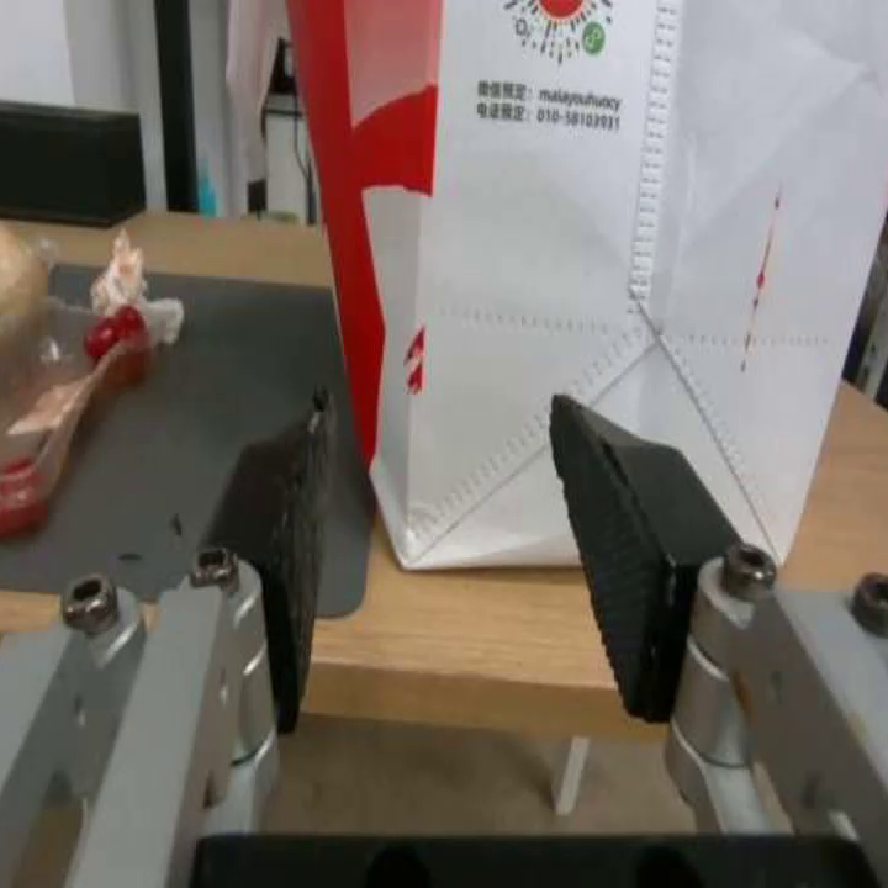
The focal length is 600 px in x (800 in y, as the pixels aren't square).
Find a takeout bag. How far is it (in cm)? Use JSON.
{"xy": [601, 248], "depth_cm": 25.6}
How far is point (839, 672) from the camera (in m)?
0.06
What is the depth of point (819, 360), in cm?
27.5
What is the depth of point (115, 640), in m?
0.08
